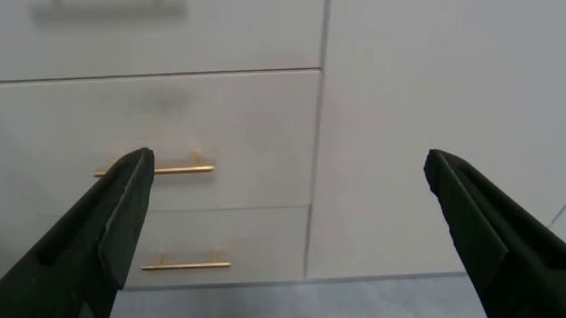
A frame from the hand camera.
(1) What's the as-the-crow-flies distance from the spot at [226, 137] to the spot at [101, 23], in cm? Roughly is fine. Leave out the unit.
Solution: 19
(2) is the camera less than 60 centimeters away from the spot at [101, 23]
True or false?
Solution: true
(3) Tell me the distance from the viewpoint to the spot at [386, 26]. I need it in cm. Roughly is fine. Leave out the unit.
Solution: 39
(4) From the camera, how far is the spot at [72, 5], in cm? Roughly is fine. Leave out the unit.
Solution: 34
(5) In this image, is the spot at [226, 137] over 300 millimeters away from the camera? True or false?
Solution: true
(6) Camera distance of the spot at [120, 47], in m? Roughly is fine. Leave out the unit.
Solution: 0.37
